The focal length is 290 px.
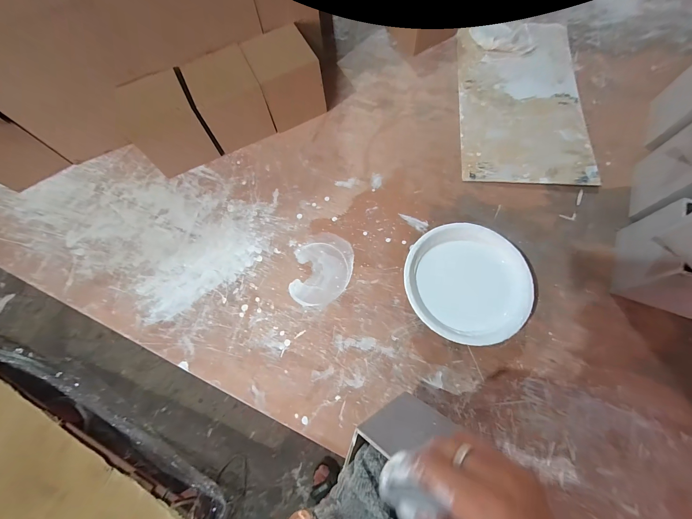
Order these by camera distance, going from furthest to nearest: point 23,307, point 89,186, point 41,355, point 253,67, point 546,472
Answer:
1. point 23,307
2. point 41,355
3. point 89,186
4. point 253,67
5. point 546,472

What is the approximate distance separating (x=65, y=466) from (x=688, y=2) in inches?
80.96

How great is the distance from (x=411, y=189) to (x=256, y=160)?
30.0cm

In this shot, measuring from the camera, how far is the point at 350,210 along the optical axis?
51.8 cm

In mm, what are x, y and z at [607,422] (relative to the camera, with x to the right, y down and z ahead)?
(349, 217, 389)

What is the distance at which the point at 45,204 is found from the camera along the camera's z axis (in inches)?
21.57

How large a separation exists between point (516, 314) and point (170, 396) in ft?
4.015

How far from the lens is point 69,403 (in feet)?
3.489

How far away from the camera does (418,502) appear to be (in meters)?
0.195

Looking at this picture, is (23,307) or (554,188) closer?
(554,188)

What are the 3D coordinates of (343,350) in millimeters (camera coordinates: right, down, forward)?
(-4, 137, 437)

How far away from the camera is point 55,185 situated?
55.9 centimetres

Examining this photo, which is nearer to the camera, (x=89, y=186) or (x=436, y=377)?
(x=436, y=377)

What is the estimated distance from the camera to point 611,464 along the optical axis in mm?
375

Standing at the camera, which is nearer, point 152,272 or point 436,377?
point 436,377

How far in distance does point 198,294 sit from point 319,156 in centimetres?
32.7

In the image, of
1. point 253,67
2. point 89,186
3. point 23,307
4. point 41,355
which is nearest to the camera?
point 253,67

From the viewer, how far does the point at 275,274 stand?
481mm

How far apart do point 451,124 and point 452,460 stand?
559 millimetres

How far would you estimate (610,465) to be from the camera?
375mm

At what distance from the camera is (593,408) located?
0.395 metres

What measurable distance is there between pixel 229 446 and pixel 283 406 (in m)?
0.826

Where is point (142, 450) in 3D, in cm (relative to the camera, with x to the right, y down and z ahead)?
(-72.9, 68.3, 104.4)
